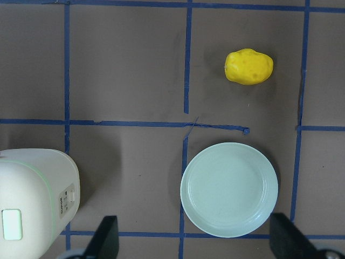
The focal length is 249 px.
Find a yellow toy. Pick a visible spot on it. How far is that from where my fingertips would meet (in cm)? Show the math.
Where the fingertips would meet: pixel (192, 221), depth: about 16.0 cm
Yellow toy: pixel (248, 66), depth: about 45.1 cm
Forward = object depth - fingertip depth = 45.1 - 16.0 = 29.1 cm
Right of the fingertips: about 12.1 cm
Down from the fingertips: about -17.1 cm
Total distance = sqrt(forward^2 + right^2 + down^2) = sqrt(29.1^2 + 12.1^2 + (-17.1)^2) = 35.9 cm
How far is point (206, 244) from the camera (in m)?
0.540
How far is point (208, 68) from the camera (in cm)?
50.5
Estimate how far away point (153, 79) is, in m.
0.507
